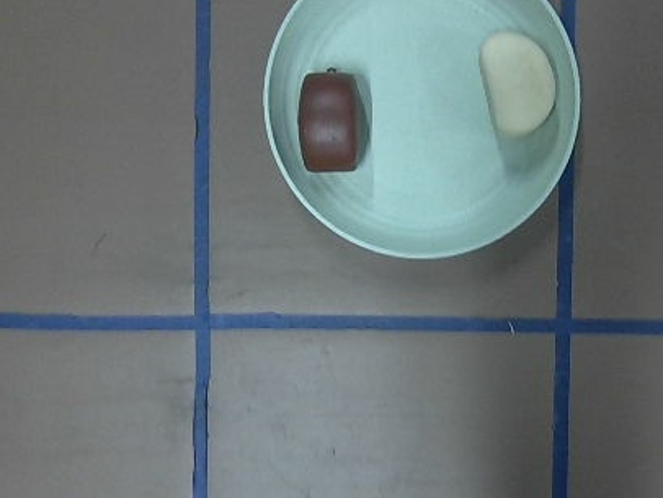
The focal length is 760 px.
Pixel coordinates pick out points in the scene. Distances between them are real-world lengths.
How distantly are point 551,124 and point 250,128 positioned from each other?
0.197 m

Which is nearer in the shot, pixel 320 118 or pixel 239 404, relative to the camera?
pixel 320 118

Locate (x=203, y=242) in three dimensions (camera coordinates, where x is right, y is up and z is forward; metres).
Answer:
(-0.085, 0.004, 0.514)

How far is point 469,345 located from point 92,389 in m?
0.254

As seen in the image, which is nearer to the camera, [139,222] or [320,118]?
[320,118]

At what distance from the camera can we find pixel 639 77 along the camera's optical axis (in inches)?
18.91

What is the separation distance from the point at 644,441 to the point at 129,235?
36.9 centimetres

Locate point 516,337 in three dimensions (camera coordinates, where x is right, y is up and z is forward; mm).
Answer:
(123, -59, 491)

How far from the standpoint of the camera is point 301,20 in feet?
1.590

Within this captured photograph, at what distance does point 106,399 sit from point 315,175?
20.6 centimetres

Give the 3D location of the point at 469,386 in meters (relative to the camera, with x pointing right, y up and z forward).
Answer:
(0.092, -0.091, 0.495)

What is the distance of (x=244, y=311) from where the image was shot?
512mm

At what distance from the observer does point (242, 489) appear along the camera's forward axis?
513mm

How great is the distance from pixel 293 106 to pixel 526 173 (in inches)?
6.20

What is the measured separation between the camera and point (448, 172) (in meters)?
0.492

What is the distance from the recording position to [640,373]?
0.482 m

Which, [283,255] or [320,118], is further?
[283,255]

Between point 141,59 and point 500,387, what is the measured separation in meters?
0.323

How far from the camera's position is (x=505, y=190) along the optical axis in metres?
0.482

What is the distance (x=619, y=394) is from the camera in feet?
1.587

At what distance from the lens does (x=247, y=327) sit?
512 millimetres
